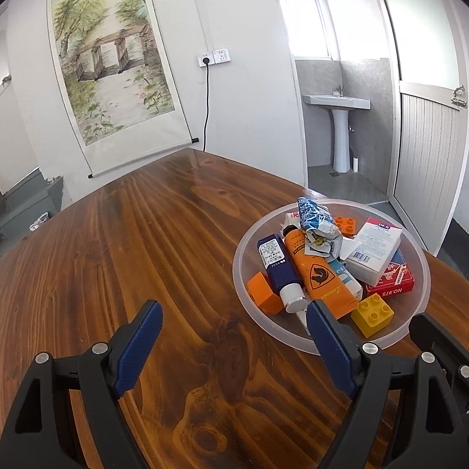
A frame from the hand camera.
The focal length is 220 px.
The orange block @ (262, 291) reaches the scroll painting @ (108, 73) after moving, by the camera's directions, 74.8 cm to the left, 103.4 cm up and 66.4 cm forward.
Horizontal move in the image needed to bring the white cap @ (293, 298) to the red card box @ (391, 283): right.
With respect to the scroll painting, the white sink @ (336, 102) is positioned to the right in the frame.
toward the white sink @ (336, 102), the camera-relative depth direction for the orange tube: farther
The horizontal direction the red card box @ (391, 283) must move in the image to reach the crumpled blue-white wrapper is left.
